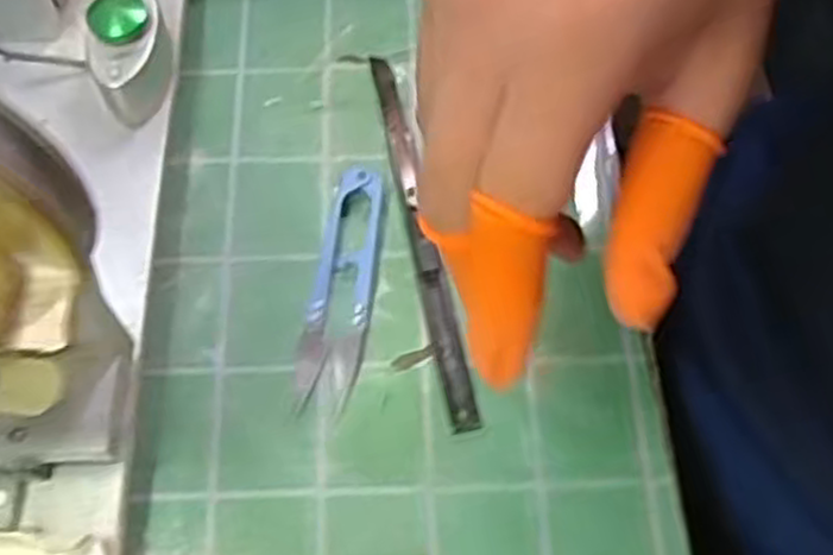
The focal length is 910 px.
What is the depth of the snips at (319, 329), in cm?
35.1
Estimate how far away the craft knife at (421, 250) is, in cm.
36.6
